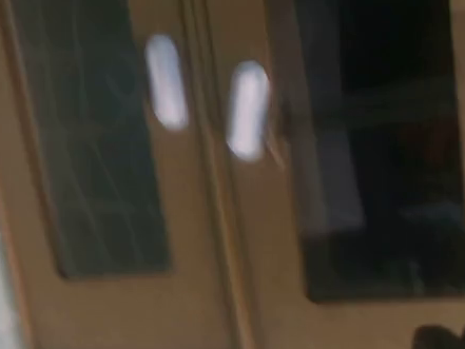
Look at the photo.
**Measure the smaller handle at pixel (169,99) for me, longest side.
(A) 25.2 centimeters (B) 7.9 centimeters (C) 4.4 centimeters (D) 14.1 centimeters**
C

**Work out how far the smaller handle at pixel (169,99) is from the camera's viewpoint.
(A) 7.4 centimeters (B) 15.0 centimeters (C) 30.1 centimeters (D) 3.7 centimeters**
C

